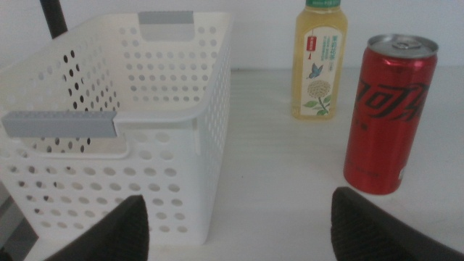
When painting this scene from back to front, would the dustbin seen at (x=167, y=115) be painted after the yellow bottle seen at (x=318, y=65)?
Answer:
yes
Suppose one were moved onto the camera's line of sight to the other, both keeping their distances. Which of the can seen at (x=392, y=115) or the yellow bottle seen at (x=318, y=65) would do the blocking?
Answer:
the can
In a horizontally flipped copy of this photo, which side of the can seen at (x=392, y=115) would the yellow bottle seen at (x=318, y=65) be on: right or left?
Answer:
right
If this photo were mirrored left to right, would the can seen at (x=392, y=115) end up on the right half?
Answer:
no
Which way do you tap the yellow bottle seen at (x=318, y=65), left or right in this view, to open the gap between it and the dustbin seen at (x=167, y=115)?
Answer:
right
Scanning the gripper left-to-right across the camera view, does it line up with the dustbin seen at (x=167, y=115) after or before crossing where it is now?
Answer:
before
